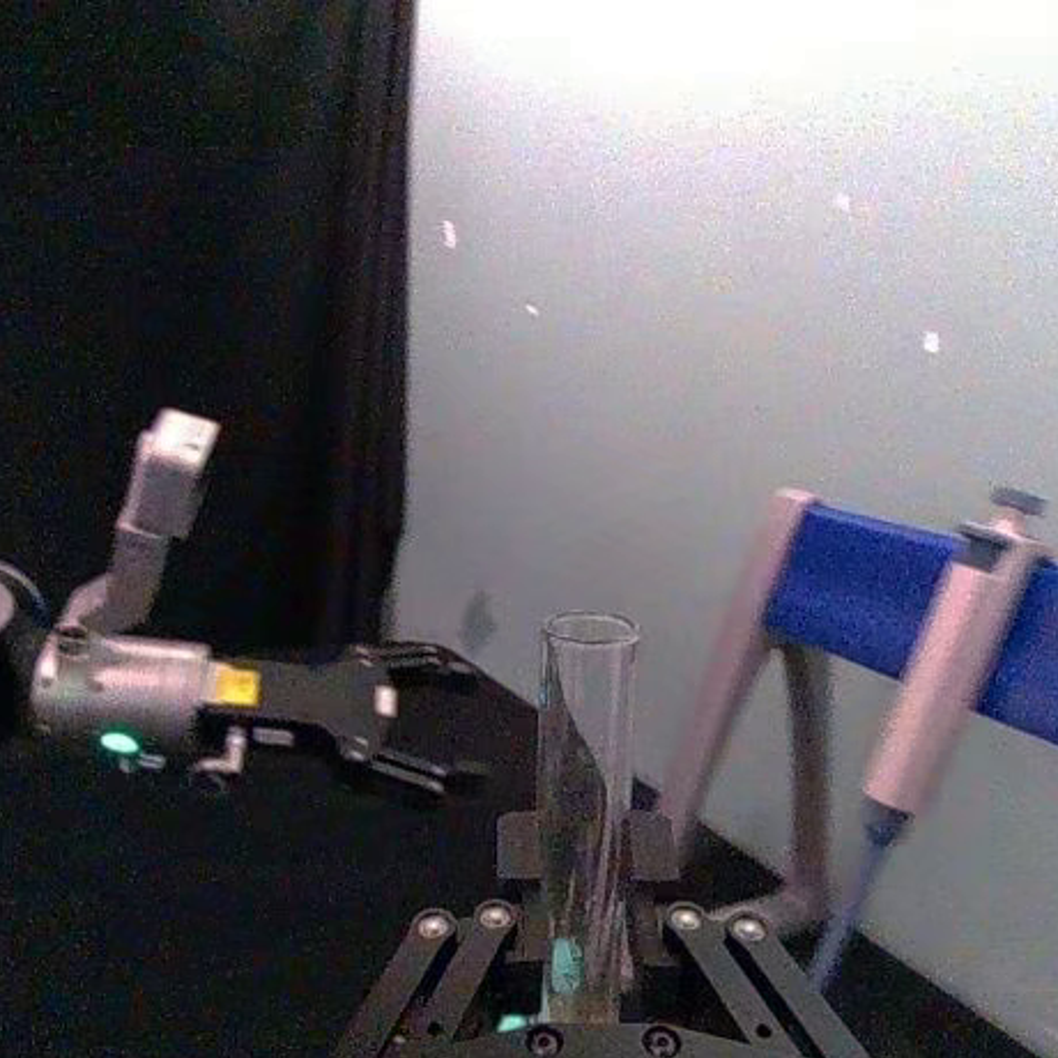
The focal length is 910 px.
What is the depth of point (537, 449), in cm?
86.9
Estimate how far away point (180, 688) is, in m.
0.447
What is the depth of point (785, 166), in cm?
60.5
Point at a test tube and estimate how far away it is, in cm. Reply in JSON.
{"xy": [585, 711], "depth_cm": 13.8}
